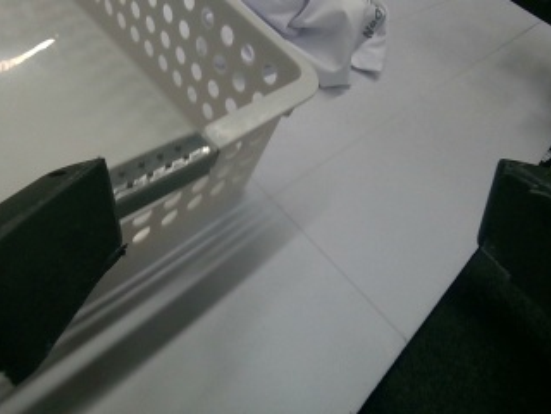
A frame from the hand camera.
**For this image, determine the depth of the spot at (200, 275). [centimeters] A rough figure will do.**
18

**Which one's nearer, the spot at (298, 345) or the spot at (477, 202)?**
spot at (298, 345)

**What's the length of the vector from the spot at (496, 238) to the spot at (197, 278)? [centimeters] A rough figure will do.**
13

